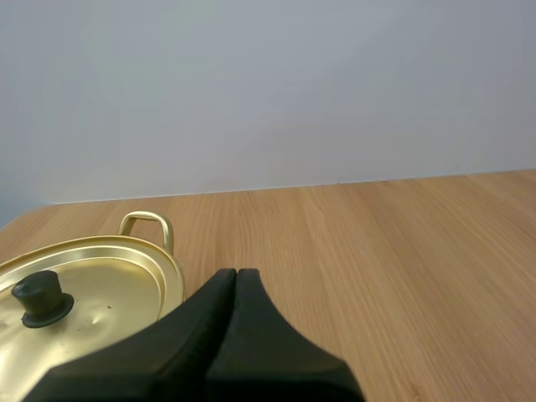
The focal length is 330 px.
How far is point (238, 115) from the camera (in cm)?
45.3
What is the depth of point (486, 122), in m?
0.480
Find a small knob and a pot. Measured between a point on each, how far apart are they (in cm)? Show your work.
Small knob: at (41, 296), depth: about 19.3 cm
Pot: at (174, 280), depth: about 22.5 cm
Offset across the image: about 7.0 cm
Depth offset = 22.5 - 19.3 = 3.2 cm
Total distance = sqrt(offset across the image^2 + depth offset^2) = sqrt(7.0^2 + 3.2^2) = 7.7 cm
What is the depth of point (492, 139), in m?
0.495
